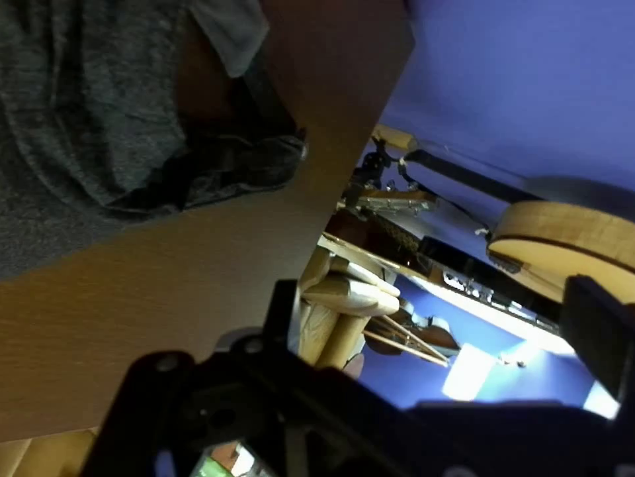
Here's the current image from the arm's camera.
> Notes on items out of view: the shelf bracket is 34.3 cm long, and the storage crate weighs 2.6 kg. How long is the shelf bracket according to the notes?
The shelf bracket is 34.3 cm long.
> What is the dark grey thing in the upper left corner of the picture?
It is a piece of dark grey fabric, like a garment or a bag.
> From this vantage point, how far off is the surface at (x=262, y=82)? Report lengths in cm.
29.7
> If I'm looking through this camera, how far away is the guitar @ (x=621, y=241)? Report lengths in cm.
54.0
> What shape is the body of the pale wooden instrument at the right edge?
Round
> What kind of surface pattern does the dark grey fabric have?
Mottled, heathered grey
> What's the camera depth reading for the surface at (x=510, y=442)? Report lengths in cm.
8.5
